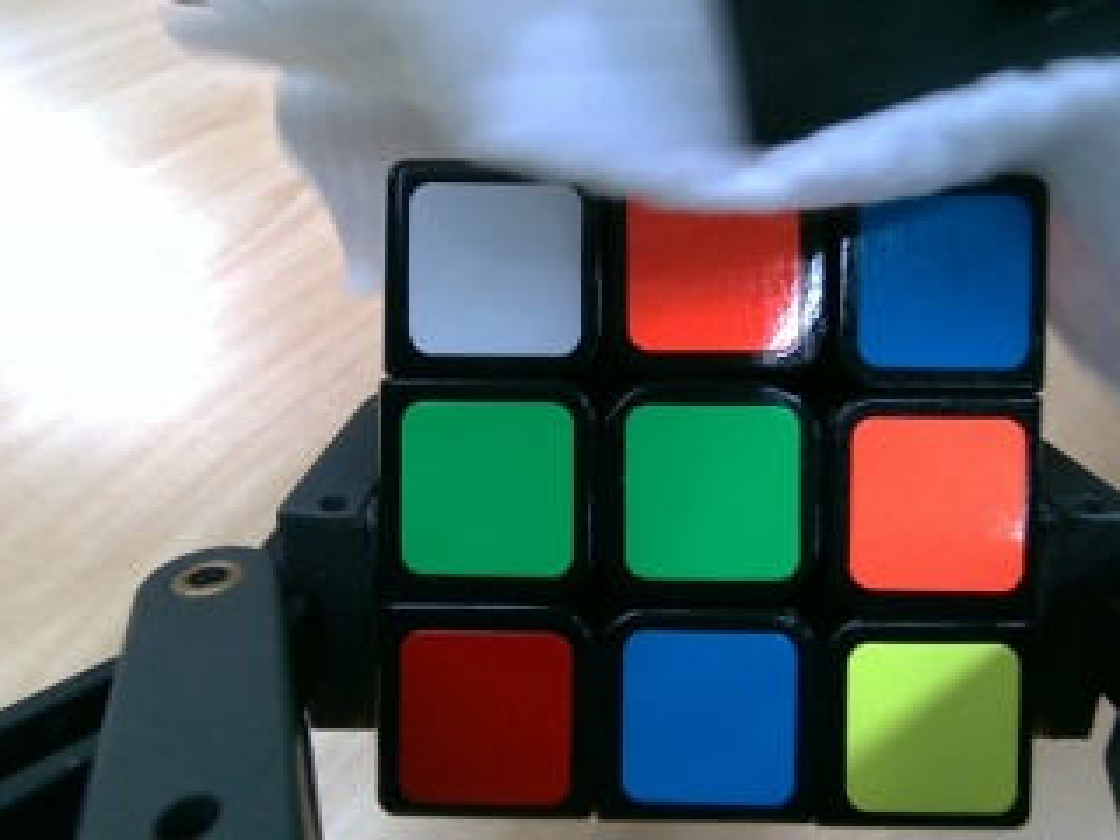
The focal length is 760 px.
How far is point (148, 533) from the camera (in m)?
0.177
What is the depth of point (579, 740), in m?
0.071
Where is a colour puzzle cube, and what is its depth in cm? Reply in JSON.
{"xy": [712, 407], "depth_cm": 7.0}
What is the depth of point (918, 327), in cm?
6.9
